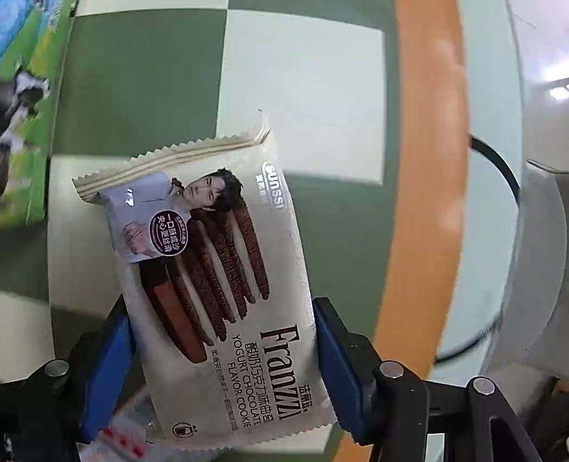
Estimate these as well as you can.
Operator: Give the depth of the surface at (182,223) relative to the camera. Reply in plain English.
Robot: It's roughly 89 mm from the lens.
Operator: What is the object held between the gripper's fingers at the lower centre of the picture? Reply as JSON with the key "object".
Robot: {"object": "snack packet"}
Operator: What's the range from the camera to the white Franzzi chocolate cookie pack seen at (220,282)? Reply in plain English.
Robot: 94 mm or so.
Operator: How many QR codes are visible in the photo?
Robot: Just one
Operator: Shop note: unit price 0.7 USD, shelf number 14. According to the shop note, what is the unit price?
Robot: The unit price is 0.7 USD.
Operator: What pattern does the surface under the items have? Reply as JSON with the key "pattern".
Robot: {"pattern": "checkered"}
